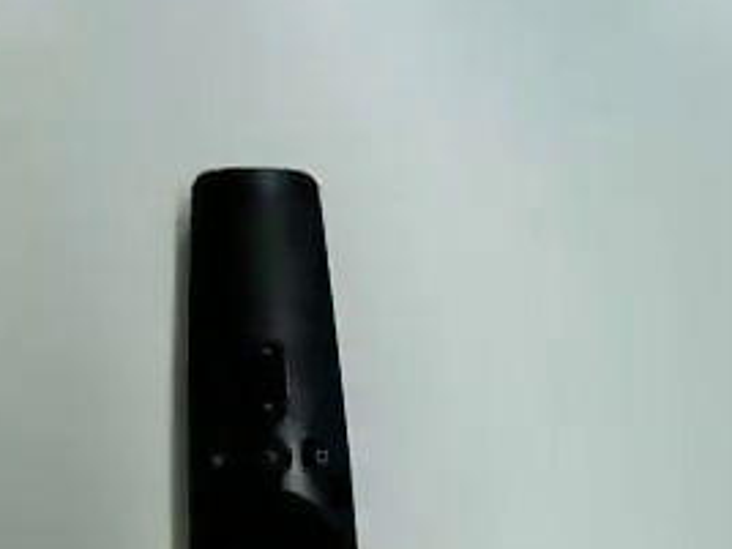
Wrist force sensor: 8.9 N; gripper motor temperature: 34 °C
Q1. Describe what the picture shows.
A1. A black remote control with a few buttons lies on a plain, pale surface, with its lower end cut off by the edge of the picture.

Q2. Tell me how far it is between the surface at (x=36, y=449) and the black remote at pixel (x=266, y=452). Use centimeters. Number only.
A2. 6.7

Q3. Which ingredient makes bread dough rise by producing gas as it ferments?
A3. Yeast makes bread dough rise.

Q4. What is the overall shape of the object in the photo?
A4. Long, with rounded top corners

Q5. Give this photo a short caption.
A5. Black remote on a pale surface

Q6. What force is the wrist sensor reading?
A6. The wrist sensor is reading 8.9 N.

